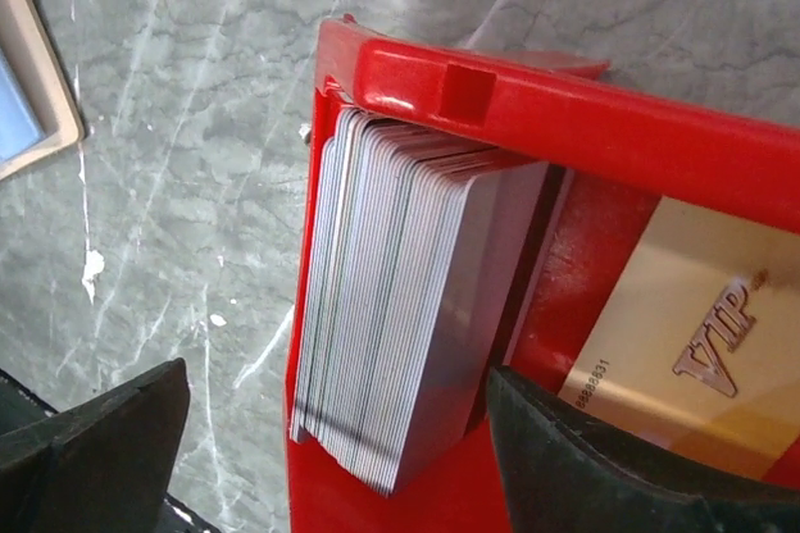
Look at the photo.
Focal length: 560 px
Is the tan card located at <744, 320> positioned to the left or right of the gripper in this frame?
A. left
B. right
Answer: B.
